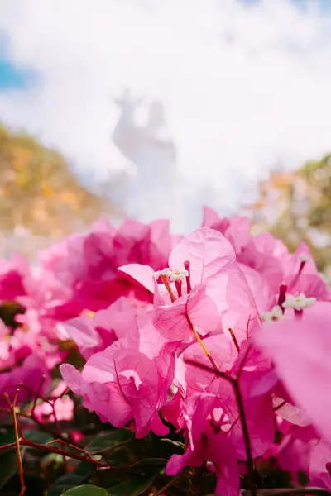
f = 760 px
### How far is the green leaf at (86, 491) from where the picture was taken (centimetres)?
32.0 centimeters from the camera.

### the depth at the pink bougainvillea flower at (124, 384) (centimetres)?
35.4 centimeters.

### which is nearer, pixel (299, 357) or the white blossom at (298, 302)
It's pixel (299, 357).

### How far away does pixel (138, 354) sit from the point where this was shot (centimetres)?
Close to 34.9 centimeters.

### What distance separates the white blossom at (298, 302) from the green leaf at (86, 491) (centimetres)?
Best guess: 12.1 centimeters.

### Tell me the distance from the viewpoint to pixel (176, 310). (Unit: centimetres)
About 33.9 centimeters from the camera.

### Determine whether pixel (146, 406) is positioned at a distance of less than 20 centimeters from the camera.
no

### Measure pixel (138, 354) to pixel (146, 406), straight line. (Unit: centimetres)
They're about 2.4 centimeters apart.

